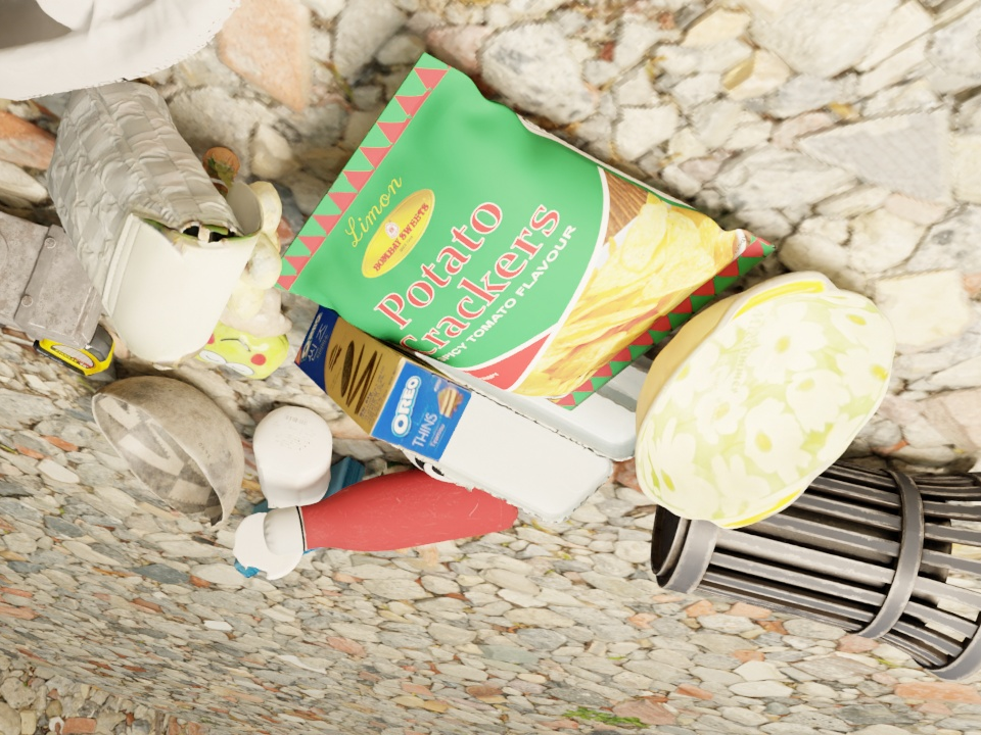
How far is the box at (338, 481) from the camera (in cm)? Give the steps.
Edge pixels: (234, 567), (353, 458)
Physical span ≈ 18.2 cm
Span in the image = √((353 - 234)² + (567 - 458)²) = 161 px
Focal length ≈ 940 px
Depth = focal length · physical span / span in the image = 940 · 18.2 / 161 = 106.3 cm
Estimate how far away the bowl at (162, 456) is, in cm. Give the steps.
Edge pixels: (103, 387), (230, 514)
Physical span ≈ 17.8 cm
Span in the image = √((230 - 103)² + (514 - 387)²) = 180 px
Depth = focal length · physical span / span in the image = 940 · 17.8 / 180 = 93.0 cm
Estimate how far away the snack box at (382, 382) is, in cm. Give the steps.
Edge pixels: (302, 344), (452, 433)
Physical span ≈ 12.6 cm
Span in the image = √((452 - 302)² + (433 - 344)²) = 174 px
Depth = focal length · physical span / span in the image = 940 · 12.6 / 174 = 68.1 cm
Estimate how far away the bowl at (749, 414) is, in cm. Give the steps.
Edge pixels: (639, 393), (886, 393)
Physical span ≈ 16.9 cm
Span in the image = 886 - 639 = 247 px
Depth = focal length · physical span / span in the image = 940 · 16.9 / 247 = 64.3 cm
